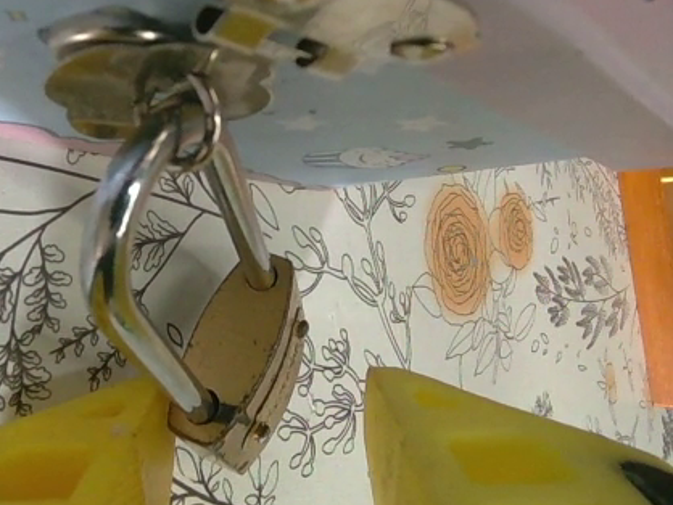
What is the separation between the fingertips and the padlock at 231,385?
0.4 in
